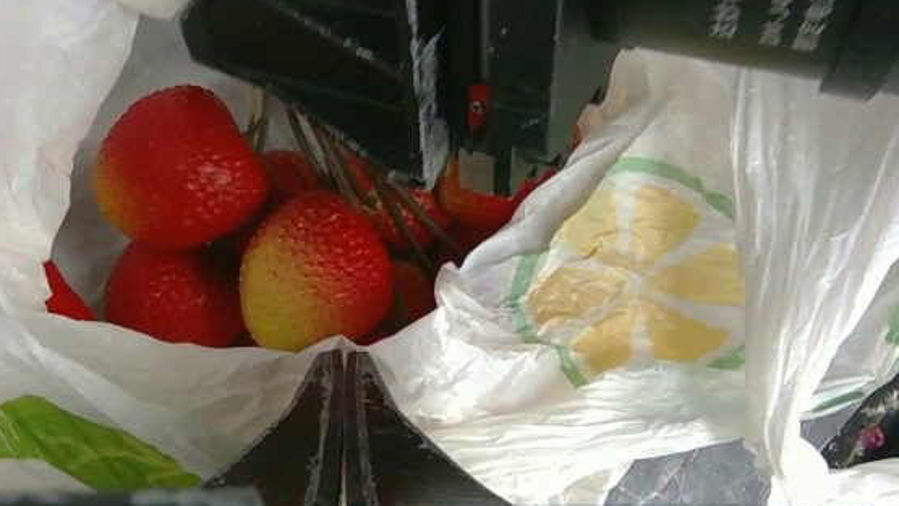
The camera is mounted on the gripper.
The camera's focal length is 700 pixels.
### Which word wrongly describes where the printed green leaf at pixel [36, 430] is relative to the orange-red fruit at pixel [178, 167], left or right?
Right.

### Taking image rows numbered from the top, is the row of the printed green leaf minus the row of the orange-red fruit at pixel [178, 167] positive or negative?
Positive.

### If the gripper were directly over the printed green leaf but should be over the orange-red fruit at pixel [178, 167], which way should it shift to correct the error, left or right?
Right.

